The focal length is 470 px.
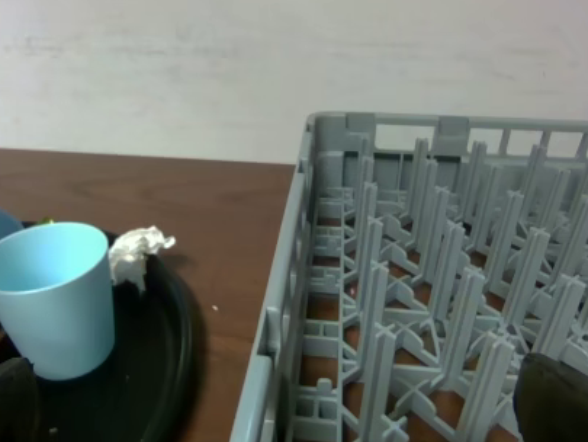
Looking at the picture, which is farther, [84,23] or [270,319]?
[84,23]

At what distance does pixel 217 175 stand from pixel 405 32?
279mm

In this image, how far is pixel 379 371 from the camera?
0.232m

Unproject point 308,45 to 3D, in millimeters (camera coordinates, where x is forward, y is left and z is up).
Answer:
(555, -16, 205)

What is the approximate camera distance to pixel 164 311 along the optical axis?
35.9 centimetres

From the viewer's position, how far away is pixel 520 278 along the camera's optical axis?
331 millimetres

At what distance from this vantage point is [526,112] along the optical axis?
563mm

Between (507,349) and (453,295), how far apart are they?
13.7 centimetres

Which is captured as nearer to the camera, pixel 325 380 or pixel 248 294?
pixel 325 380

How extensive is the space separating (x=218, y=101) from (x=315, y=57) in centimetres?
13.4

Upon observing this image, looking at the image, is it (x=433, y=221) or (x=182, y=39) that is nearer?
(x=433, y=221)

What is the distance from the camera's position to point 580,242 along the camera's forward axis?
368 mm

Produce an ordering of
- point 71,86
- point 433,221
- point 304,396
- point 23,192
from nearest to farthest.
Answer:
point 304,396, point 433,221, point 23,192, point 71,86

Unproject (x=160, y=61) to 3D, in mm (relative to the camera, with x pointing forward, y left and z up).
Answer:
(584, 168, 199)

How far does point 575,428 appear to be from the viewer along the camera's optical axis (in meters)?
0.075

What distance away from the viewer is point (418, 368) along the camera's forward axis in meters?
0.302

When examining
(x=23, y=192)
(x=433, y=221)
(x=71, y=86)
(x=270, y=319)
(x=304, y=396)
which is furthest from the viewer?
(x=71, y=86)

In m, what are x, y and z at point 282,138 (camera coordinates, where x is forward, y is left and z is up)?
(0.614, 0.016, 0.106)

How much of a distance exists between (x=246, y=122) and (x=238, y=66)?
0.071 m

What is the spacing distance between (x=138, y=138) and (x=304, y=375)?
0.452m

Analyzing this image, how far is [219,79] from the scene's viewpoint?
1.921ft

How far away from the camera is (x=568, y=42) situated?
1.721 feet

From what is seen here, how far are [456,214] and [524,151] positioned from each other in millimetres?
124
